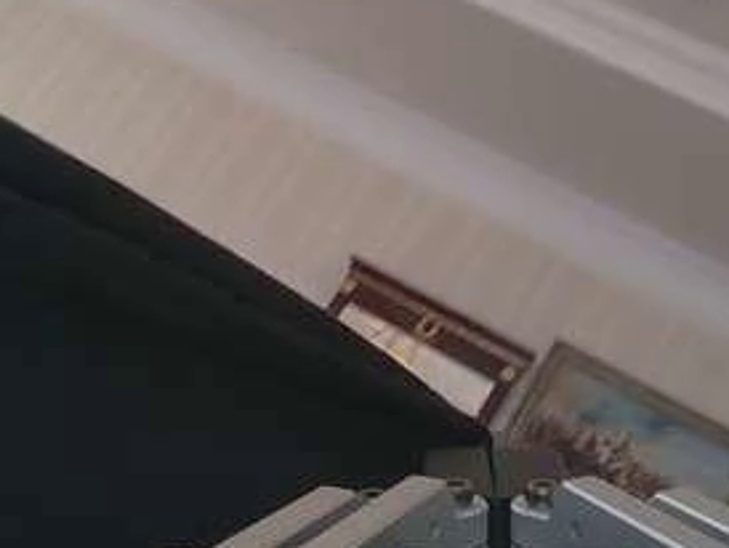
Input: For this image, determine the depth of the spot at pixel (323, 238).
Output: Close to 12.8 ft.
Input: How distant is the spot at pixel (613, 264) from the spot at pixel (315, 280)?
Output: About 3.5 ft apart.
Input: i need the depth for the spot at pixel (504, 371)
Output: That's 11.8 ft.
